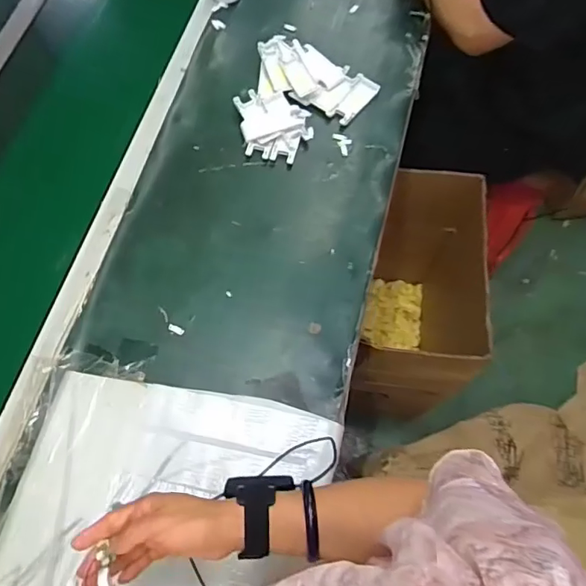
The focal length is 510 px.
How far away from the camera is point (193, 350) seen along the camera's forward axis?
720mm

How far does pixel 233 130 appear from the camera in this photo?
86.6 centimetres

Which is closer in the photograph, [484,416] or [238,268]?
[238,268]

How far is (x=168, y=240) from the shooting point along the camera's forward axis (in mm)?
781

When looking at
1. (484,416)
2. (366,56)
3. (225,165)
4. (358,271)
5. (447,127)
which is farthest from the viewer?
(484,416)

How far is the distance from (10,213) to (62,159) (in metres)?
0.12

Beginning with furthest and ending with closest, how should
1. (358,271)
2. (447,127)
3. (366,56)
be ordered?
1. (447,127)
2. (366,56)
3. (358,271)

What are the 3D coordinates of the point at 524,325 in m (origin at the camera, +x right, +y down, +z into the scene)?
(0.685, 0.099, 1.558)

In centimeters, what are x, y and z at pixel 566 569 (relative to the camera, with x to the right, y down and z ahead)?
(11.3, 11.5, 21.4)

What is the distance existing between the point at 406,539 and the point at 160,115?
790 mm

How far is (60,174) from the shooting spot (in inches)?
30.93

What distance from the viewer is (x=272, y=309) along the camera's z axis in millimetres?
739

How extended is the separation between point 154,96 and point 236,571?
0.76 metres

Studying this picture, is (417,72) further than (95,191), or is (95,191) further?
(417,72)

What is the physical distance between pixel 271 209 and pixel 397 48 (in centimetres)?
39.0

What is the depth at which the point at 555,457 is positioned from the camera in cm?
131.2

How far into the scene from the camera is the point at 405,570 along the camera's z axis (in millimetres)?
240

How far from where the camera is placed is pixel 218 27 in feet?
3.17

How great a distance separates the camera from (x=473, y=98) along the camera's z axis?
109.9 centimetres

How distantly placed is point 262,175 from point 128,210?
0.23 m

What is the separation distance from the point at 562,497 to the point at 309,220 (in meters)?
1.00

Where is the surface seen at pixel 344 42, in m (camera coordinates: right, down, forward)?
(0.090, -0.455, 0.951)

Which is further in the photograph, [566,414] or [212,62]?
[566,414]
